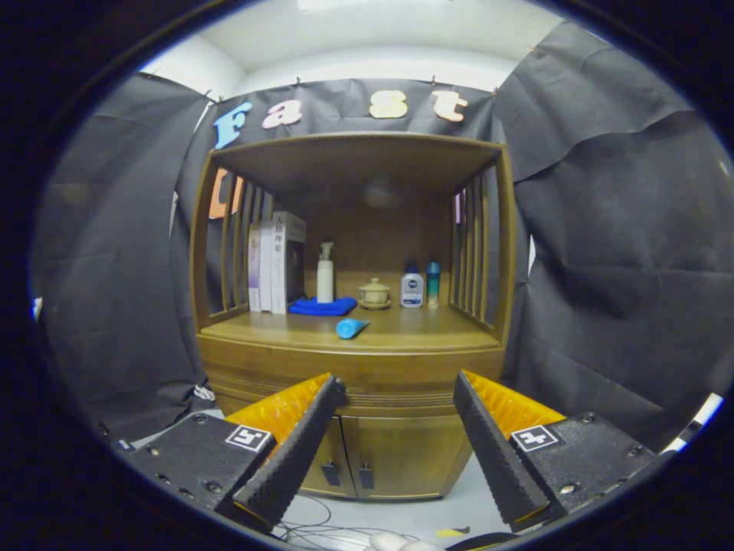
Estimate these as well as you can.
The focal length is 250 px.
The table located at (401, 325) has a depth from the camera of 486 mm.
Point (316, 109) sits 1044 mm from the camera.
The z-distance from the camera to point (563, 330) is 626 mm.
The depth of point (436, 137) is 341 mm.
Between point (457, 115) and point (409, 218), the one more in the foreground is point (409, 218).
